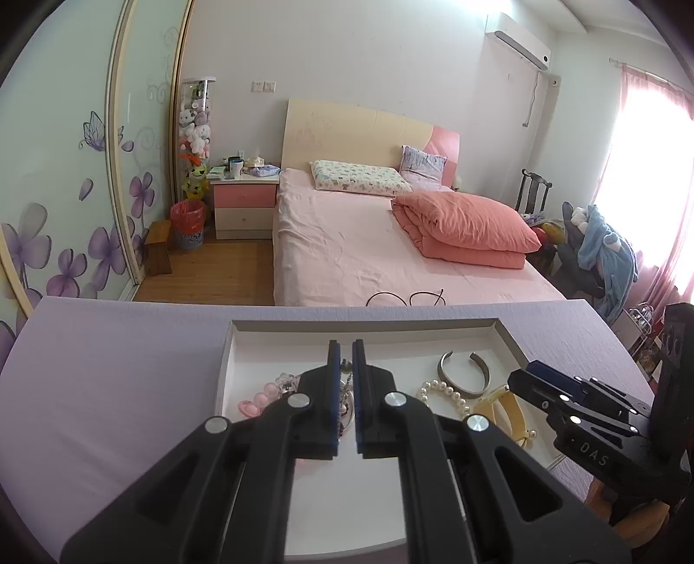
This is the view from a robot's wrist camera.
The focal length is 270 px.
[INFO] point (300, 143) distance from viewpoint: 1.74 m.
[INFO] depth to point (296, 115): 1.61 m.
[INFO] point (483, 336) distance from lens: 0.31 m.
